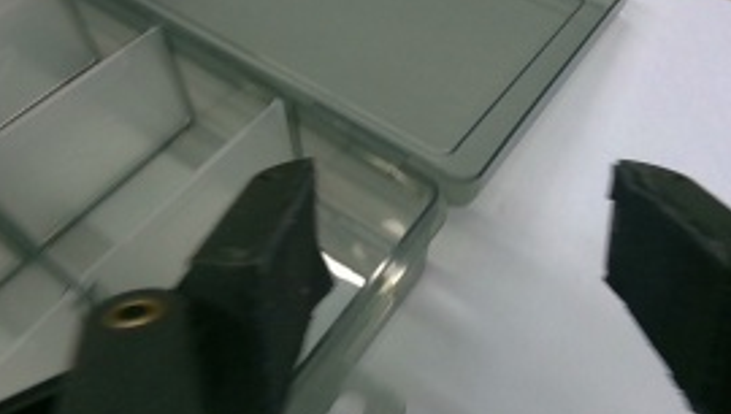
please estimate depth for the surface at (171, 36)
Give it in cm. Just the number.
17.1
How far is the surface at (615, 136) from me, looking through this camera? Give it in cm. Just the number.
19.6
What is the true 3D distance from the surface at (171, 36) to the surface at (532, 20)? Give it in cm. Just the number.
13.7
